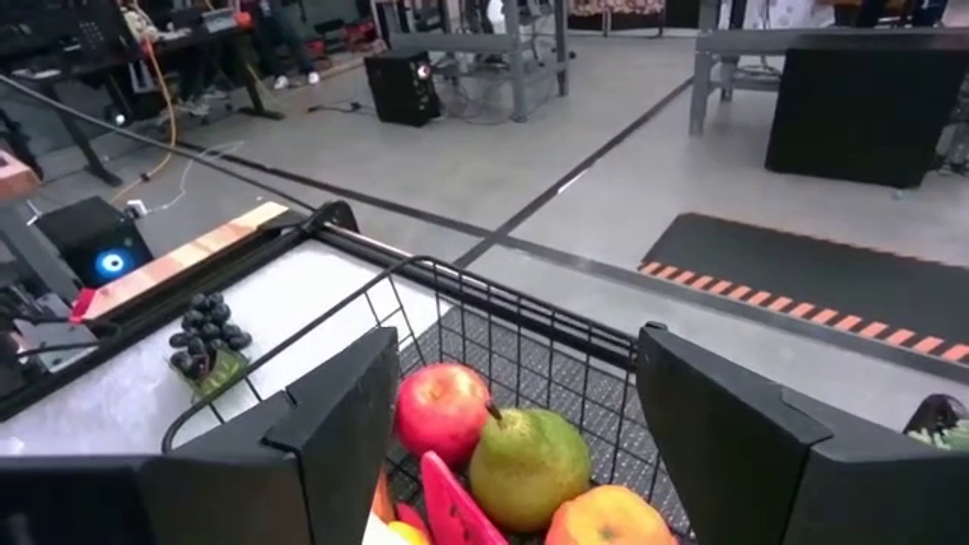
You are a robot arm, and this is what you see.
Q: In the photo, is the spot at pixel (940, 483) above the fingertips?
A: no
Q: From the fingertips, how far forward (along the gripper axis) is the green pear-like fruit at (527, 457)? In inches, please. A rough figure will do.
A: approximately 5 inches
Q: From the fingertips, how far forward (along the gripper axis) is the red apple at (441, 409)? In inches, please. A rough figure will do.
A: approximately 8 inches
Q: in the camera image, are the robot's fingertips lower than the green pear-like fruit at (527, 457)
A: no
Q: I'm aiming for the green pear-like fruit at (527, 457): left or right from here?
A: right
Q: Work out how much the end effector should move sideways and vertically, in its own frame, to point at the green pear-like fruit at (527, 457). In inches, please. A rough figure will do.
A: right 1 inch; down 6 inches
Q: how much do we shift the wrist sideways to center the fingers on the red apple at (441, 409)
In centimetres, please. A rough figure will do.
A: left 4 centimetres
